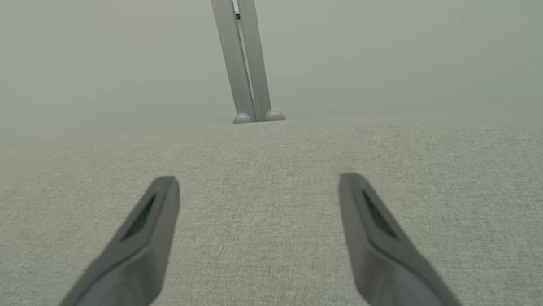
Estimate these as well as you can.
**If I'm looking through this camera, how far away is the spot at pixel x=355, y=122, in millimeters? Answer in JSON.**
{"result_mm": 428}

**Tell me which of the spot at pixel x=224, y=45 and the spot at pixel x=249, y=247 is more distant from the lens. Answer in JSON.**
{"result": "spot at pixel x=224, y=45"}

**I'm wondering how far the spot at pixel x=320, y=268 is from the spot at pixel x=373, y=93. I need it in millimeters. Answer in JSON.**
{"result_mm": 559}

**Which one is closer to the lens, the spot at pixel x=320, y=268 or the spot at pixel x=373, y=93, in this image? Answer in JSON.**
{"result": "spot at pixel x=320, y=268"}

